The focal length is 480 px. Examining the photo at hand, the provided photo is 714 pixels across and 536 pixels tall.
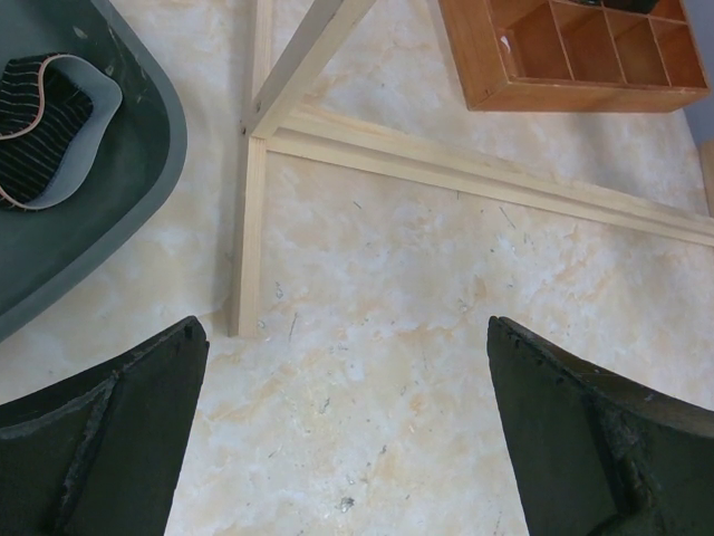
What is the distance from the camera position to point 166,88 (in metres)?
0.24

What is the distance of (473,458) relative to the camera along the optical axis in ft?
1.20

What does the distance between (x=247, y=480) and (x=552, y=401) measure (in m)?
0.23

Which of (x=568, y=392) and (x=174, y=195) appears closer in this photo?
(x=568, y=392)

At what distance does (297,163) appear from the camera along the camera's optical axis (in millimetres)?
345

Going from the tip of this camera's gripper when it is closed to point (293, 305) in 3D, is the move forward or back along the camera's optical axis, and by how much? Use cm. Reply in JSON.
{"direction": "forward", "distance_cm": 17.3}

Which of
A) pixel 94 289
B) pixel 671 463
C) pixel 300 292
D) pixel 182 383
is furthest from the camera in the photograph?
pixel 300 292

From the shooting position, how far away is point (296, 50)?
0.762 ft

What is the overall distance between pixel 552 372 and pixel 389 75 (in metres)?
0.35

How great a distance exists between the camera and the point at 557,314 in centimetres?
44.0

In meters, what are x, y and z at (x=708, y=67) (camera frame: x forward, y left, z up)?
(0.669, -0.485, 0.276)

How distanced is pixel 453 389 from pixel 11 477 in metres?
0.34

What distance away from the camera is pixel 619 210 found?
1.466 feet

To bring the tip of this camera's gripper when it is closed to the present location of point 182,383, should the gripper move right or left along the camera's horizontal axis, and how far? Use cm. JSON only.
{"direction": "left", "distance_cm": 4.3}

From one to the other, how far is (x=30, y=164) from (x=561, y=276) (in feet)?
1.38

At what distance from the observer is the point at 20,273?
0.25 metres

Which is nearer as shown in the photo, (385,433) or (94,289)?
(94,289)

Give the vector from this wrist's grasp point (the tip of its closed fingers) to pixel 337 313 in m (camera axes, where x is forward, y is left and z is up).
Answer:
(0.187, 0.010, -0.012)

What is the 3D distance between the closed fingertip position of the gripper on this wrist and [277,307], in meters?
0.17

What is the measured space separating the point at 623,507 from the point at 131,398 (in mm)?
91

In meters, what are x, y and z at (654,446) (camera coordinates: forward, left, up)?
(0.070, -0.043, -0.026)

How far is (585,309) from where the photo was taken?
1.505 feet

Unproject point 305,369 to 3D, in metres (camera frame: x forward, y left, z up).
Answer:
(0.316, 0.034, -0.066)

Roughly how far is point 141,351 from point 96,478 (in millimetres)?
34

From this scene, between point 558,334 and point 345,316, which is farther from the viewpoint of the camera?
point 558,334

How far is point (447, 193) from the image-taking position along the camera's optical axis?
1.331ft

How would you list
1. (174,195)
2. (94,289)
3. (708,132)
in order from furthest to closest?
(708,132), (174,195), (94,289)
